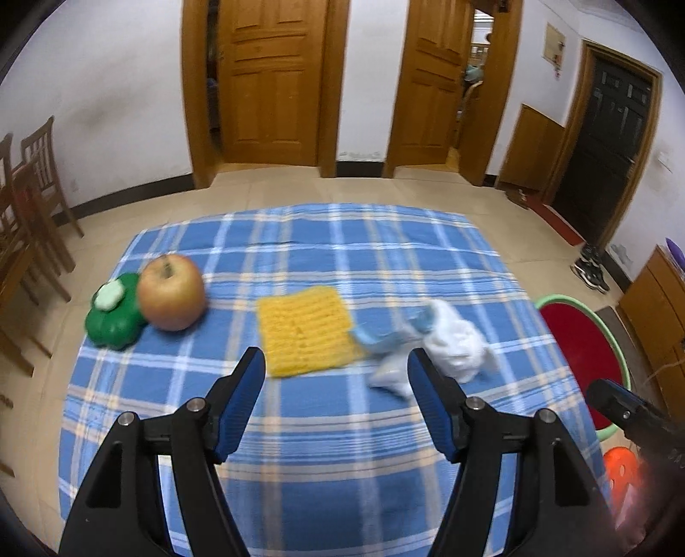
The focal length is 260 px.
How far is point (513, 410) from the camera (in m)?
0.18
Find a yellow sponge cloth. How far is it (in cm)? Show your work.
Position in the image: (303, 327)
Endpoints: (261, 340), (351, 321)
Size in the image = sqrt((351 - 261)^2 + (340 - 321)^2) = 92 px
Physical size ≈ 7.8 cm
Depth = focal length * physical size / size in the image = 260 * 7.8 / 92 = 22.0 cm
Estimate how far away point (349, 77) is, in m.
1.23
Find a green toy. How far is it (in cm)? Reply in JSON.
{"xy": [115, 321], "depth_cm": 18.2}
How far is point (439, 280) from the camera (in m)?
0.29
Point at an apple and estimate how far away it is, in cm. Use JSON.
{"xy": [172, 300], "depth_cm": 18.4}
